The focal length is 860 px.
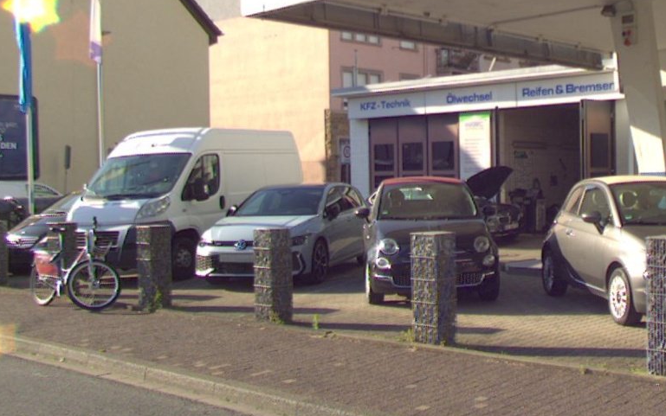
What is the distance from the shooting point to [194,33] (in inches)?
1433

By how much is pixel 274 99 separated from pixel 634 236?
36.8 meters

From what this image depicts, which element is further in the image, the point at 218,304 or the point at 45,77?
the point at 45,77

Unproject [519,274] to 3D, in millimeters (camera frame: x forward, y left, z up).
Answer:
(12883, -2834, -987)

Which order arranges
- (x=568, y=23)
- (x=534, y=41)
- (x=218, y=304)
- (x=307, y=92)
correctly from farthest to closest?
(x=307, y=92)
(x=534, y=41)
(x=568, y=23)
(x=218, y=304)

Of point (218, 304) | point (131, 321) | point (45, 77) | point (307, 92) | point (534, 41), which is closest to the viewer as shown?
point (131, 321)

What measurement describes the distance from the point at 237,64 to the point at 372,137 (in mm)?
22887

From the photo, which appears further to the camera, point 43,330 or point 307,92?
point 307,92

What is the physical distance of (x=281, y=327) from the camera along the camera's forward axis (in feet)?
29.6

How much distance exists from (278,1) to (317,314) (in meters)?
3.77

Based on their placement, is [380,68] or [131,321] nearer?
[131,321]

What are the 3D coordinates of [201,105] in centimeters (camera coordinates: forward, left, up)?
(3665, 532, 411)

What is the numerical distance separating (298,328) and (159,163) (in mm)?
7126

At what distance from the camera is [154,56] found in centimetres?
3513

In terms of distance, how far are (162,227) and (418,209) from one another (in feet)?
12.1

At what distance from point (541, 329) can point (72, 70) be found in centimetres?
2767

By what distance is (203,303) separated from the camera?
464 inches

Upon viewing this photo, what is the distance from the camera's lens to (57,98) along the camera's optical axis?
32398 mm

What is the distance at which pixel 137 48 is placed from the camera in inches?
1360

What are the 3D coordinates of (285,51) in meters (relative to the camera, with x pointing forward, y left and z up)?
(43.45, 2.25, 7.59)

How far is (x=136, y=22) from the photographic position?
34.6 metres

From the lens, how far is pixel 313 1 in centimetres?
1038

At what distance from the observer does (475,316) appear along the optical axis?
9516 mm
